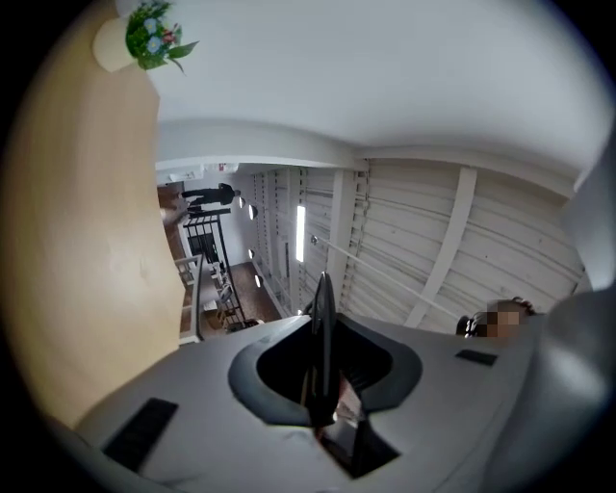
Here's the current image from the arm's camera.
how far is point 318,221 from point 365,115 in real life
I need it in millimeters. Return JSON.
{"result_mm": 2691}
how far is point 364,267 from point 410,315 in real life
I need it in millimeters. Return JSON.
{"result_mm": 1135}
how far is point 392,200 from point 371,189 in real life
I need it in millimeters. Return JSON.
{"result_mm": 392}
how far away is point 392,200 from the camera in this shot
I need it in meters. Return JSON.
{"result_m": 1.853}
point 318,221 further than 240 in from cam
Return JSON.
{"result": false}
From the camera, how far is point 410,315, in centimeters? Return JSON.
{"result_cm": 159.2}
